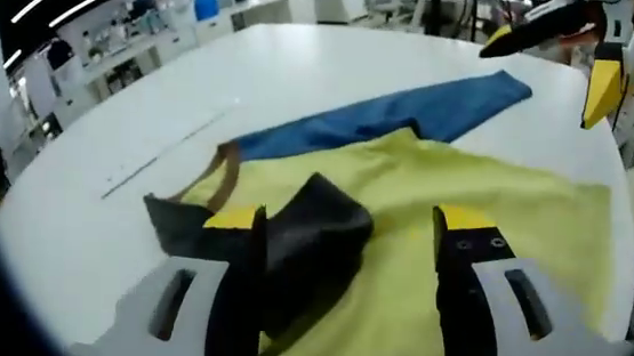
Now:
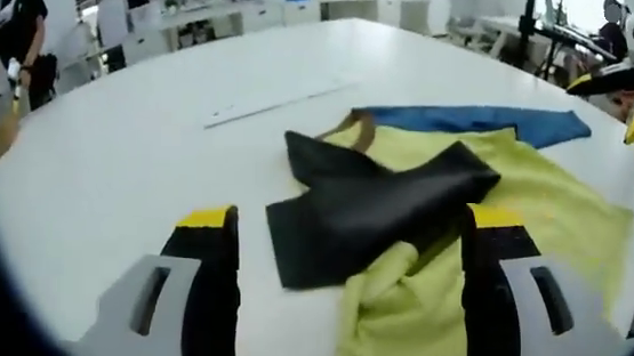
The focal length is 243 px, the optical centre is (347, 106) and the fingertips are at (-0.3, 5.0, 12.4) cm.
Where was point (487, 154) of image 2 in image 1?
[381, 168]
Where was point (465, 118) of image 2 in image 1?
[348, 123]
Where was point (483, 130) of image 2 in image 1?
[370, 138]
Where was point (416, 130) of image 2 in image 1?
[287, 156]
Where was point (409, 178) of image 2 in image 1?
[268, 231]
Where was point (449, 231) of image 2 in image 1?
[312, 299]
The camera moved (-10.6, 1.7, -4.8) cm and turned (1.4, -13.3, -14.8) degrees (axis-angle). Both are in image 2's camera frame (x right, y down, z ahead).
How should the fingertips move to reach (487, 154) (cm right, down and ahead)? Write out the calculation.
Match in image 1: (381, 168)
Lens distortion: too large to triangulate
Depth ≈ 25.5 cm
Right of the camera ≈ 16.9 cm
Down from the camera ≈ 5.9 cm
Offset = (right, down, depth) - fingertips = (16.9, 5.9, 25.5) - (-0.3, 5.0, 12.4) = (17.2, 0.9, 13.1) cm
Between the fingers? no
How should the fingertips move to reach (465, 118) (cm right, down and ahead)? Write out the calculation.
Match in image 1: (348, 123)
Lens distortion: too large to triangulate
Depth ≈ 32.2 cm
Right of the camera ≈ 17.0 cm
Down from the camera ≈ 1.7 cm
Offset = (right, down, depth) - fingertips = (17.0, 1.7, 32.2) - (-0.3, 5.0, 12.4) = (17.3, -3.3, 19.8) cm
Between the fingers? no
